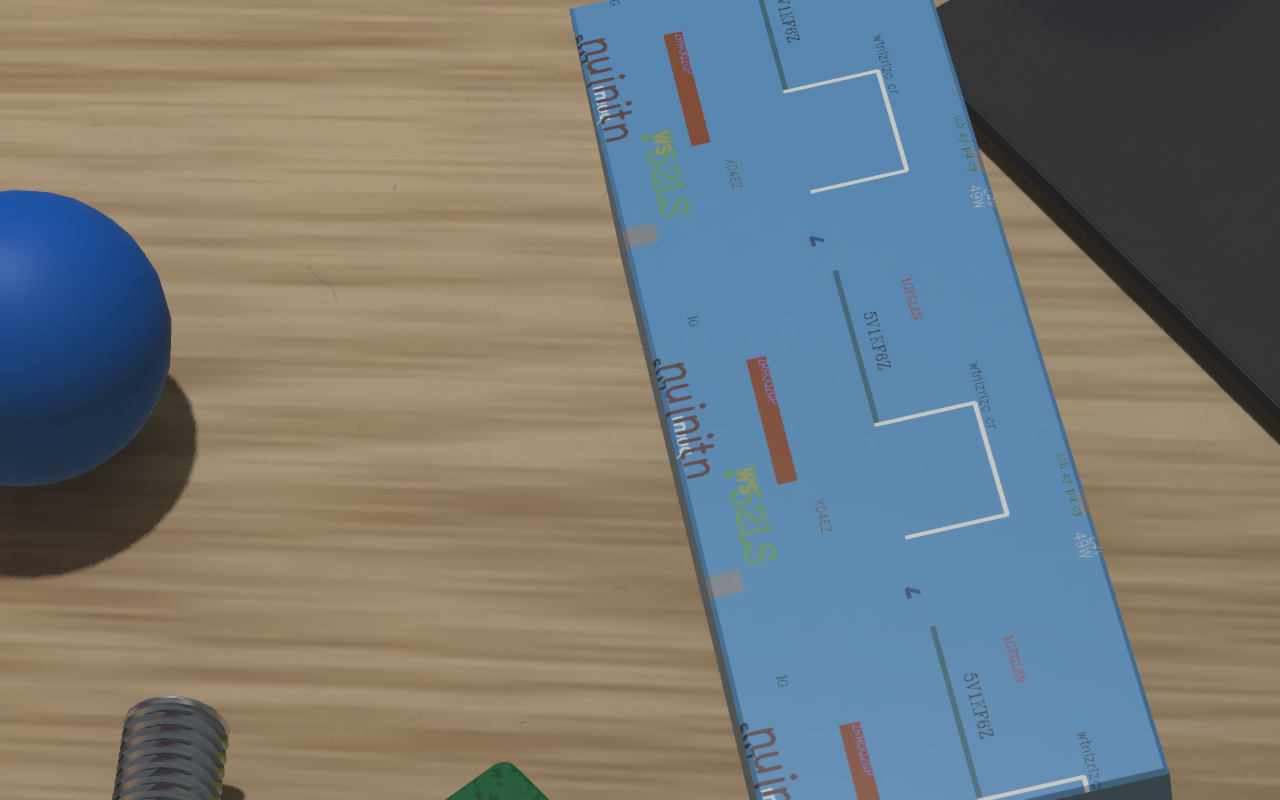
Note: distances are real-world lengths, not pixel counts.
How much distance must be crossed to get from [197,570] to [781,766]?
177 mm

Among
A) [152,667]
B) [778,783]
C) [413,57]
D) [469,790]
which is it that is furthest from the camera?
[413,57]

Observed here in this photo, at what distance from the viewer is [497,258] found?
1021 millimetres

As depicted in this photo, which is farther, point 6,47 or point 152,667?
point 6,47

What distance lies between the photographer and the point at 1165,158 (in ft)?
3.290

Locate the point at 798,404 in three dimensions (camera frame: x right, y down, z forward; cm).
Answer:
(2.7, 0.1, 89.1)

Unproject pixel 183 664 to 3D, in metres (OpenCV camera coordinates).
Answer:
(-0.086, 0.050, 0.966)

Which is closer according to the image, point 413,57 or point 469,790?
point 469,790

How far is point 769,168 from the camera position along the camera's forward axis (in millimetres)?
927

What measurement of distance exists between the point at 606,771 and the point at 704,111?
121 millimetres

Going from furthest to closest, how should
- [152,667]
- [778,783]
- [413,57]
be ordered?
[413,57], [152,667], [778,783]

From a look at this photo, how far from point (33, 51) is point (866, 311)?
248 mm

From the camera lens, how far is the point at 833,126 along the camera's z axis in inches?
36.67

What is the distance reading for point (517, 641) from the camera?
95.9 cm

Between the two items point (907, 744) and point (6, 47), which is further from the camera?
point (6, 47)

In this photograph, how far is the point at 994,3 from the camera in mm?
1036

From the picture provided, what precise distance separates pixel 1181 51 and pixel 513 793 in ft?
0.736

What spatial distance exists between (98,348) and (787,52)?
14.1 centimetres

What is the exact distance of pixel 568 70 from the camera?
3.450 ft

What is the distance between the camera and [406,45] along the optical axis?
106.2 cm

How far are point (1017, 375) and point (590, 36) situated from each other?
0.387ft

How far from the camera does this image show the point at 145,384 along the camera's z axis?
0.975m

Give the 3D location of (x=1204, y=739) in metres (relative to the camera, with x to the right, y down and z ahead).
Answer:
(0.101, 0.061, 0.923)
